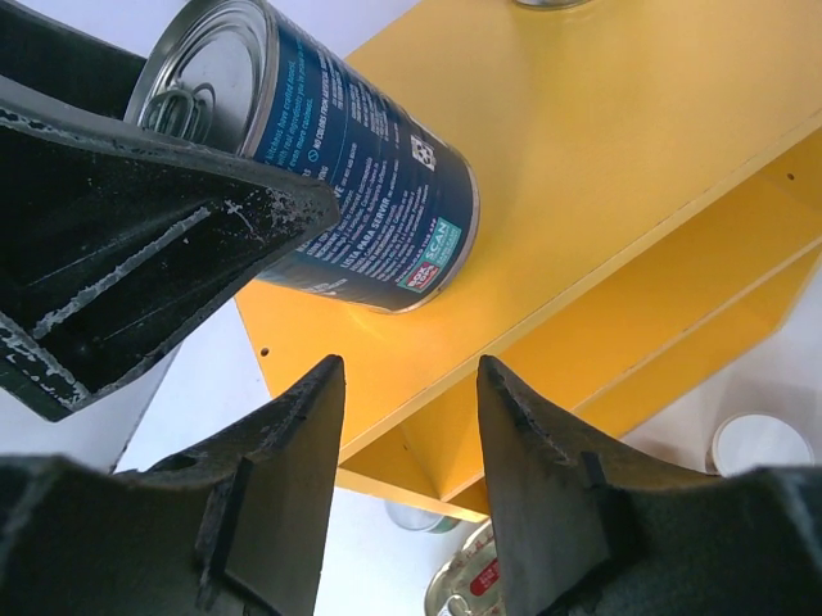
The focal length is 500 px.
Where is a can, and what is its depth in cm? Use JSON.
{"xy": [235, 80], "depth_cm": 13.7}
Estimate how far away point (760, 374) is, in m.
0.474
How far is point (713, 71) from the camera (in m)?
0.227
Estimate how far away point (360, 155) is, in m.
0.151
